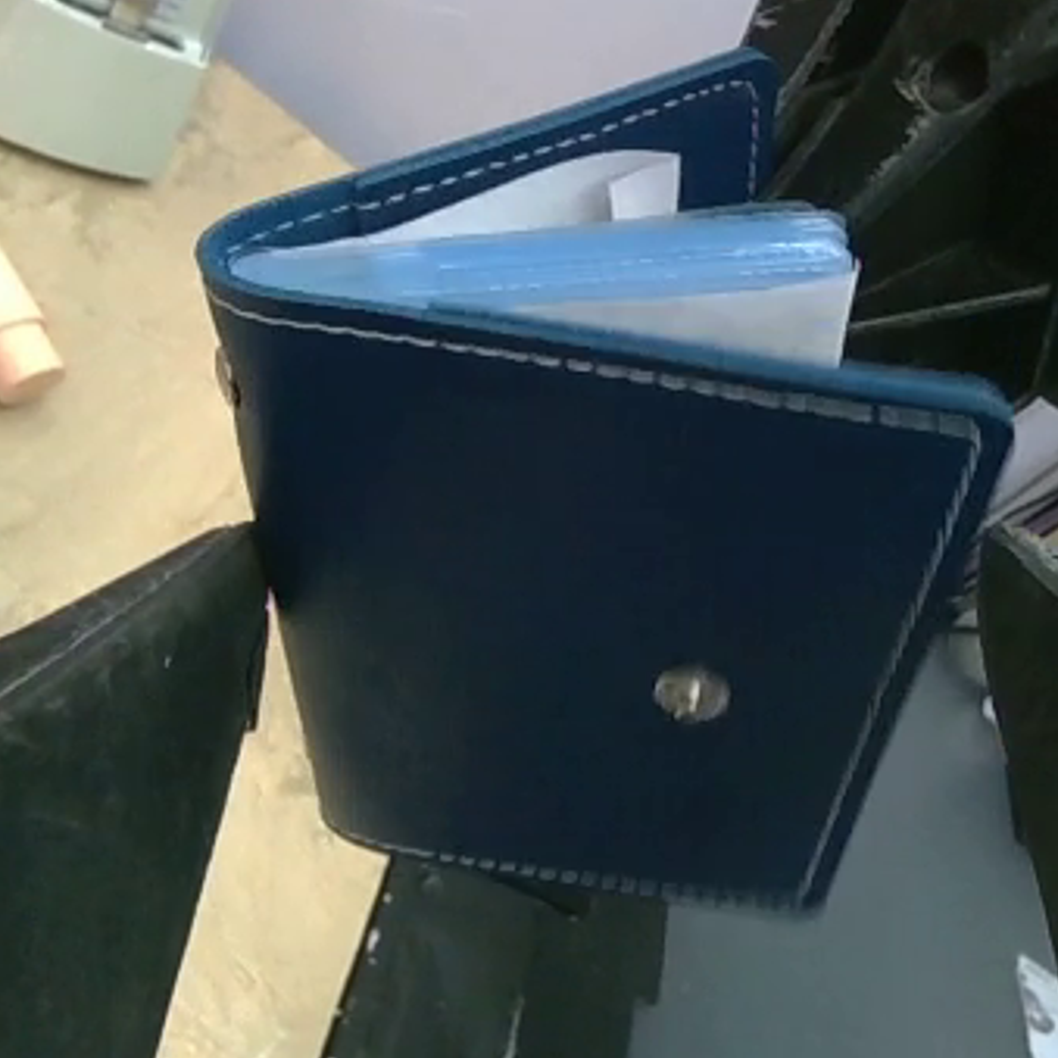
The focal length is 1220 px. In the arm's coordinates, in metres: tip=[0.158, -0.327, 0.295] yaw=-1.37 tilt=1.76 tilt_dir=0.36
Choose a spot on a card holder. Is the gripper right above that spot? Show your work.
Card holder: pixel (613, 588)
Where the gripper would land: below the picture
Gap right in the picture ≈ -0.009 m
Gap up in the picture ≈ -0.020 m (measured in the arm's xy plane; from this camera angle, the point appears above the landing spot)
Picture right, in the arm's axes = (cos(yaw), sin(yaw)) = (cos(-1.37), sin(-1.37)) = (0.199, -0.980)
Picture up, in the arm's axes = (-sin(yaw), cos(yaw)) = (0.980, 0.199)
Move = gap right × picture right + gap up × picture up = -0.009 × (0.199, -0.980) + (-0.020) × (0.980, 0.199) = (-0.021, 0.005) m
Goal = tip + move = (0.158, -0.327) + (-0.021, 0.005) = (0.137, -0.322) m
Length of the move = √((-0.021)² + 0.005²) = 0.022 m
Lined up (within 0.02 m)? 0.022 ≥ 0.02, so no
